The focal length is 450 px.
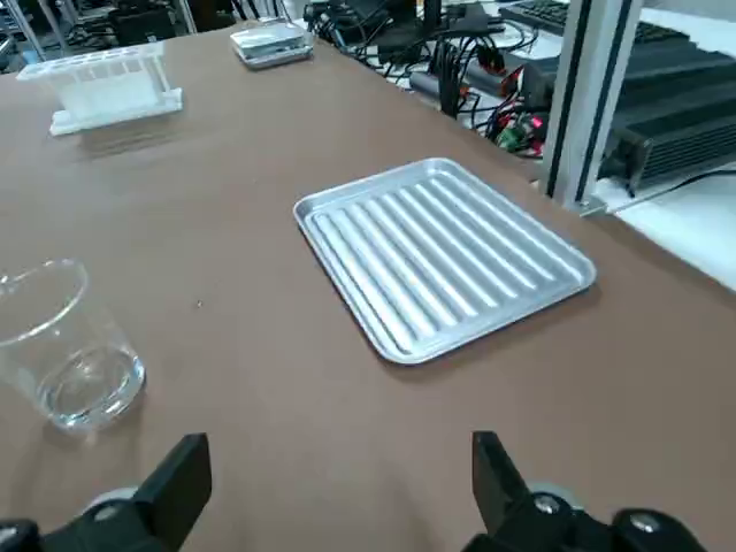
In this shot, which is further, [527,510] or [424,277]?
[424,277]

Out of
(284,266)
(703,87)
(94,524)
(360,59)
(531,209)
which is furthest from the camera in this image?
(360,59)

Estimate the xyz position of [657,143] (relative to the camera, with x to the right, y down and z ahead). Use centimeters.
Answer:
(28.5, -13.3, 43.7)

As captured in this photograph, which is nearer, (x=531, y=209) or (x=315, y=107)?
(x=531, y=209)

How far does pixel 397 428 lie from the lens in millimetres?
291

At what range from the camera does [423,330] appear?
0.346m

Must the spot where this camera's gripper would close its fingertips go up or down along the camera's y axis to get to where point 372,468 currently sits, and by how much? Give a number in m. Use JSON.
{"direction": "down", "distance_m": 0.062}

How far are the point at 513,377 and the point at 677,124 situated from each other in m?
0.344

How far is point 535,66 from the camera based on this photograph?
24.11 inches

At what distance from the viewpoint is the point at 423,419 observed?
0.294 metres

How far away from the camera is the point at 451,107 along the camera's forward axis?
0.665 metres

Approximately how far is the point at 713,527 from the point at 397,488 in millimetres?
166

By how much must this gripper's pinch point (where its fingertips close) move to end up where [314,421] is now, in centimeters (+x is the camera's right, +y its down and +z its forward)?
(-2.9, 4.2, 14.5)

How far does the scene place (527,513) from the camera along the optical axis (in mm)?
93

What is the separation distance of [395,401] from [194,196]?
0.386 meters

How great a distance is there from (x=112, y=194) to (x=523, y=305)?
52.5 centimetres

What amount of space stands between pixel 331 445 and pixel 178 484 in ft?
0.591

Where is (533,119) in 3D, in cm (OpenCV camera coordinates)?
(20.8, -20.2, 56.4)

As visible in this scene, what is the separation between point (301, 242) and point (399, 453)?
0.246 m

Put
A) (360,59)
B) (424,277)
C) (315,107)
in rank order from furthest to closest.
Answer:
1. (360,59)
2. (315,107)
3. (424,277)

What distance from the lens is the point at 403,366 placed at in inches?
12.88

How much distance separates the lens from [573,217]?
1.440 ft

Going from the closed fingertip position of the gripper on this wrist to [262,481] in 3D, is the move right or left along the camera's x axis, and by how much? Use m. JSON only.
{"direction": "left", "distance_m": 0.057}

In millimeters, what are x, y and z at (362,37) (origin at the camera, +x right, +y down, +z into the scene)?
(-15, -525, 965)

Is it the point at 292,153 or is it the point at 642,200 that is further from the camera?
the point at 292,153

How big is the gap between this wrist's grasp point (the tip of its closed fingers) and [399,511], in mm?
127

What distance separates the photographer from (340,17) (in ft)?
3.283
